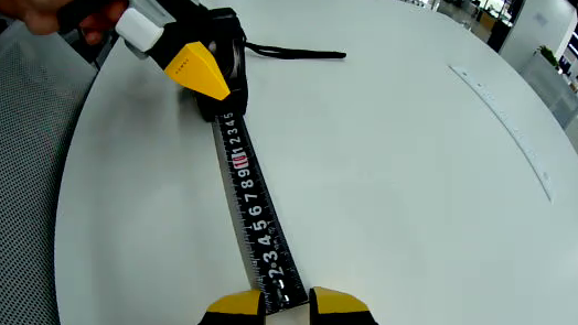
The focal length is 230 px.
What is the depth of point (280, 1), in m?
0.392
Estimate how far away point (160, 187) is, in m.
0.154
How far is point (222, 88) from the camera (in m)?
0.148
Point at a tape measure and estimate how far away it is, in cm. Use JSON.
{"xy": [267, 255], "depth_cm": 12.1}
